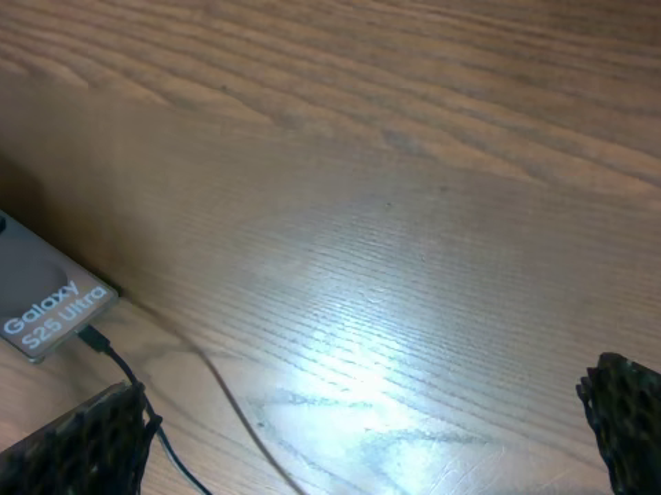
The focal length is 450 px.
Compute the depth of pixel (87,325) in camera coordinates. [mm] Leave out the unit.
355
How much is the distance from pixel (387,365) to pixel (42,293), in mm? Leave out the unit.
273
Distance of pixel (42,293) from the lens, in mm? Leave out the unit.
356
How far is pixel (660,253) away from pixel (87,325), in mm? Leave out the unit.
406
